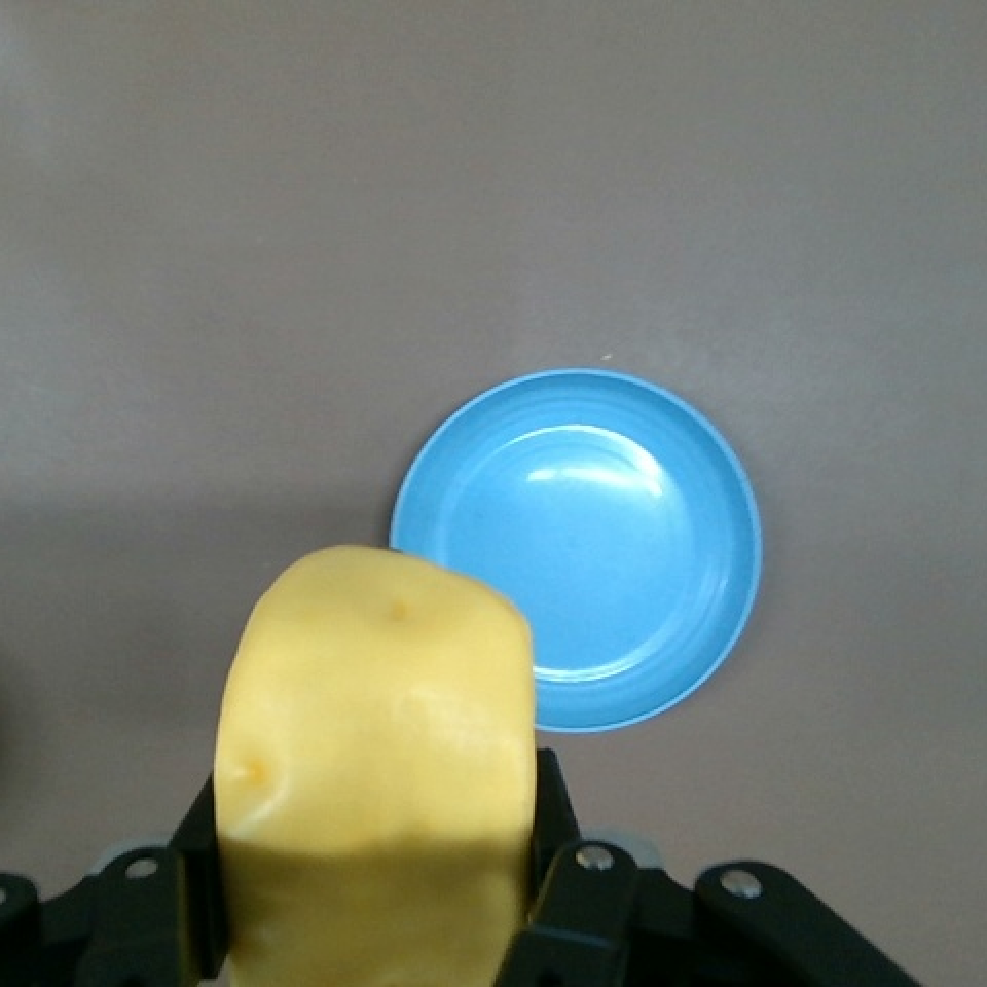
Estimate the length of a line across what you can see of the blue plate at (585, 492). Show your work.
Physical span ~ 19.3 cm
Opposite edges: (480, 395), (706, 675)
Span in pixels = sqrt((706 - 480)**2 + (675 - 395)**2) = 360 px
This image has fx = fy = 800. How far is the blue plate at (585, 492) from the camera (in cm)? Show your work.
Distance = focal length * physical span / span in pixels = 800 * 19.3 / 360 = 42.9 cm
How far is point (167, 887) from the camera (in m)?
0.109
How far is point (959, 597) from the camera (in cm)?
43.5
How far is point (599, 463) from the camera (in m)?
0.440
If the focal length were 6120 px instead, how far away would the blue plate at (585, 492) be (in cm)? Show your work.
Distance = focal length * physical span / span in pixels = 6120 * 19.3 / 360 = 328.1 cm
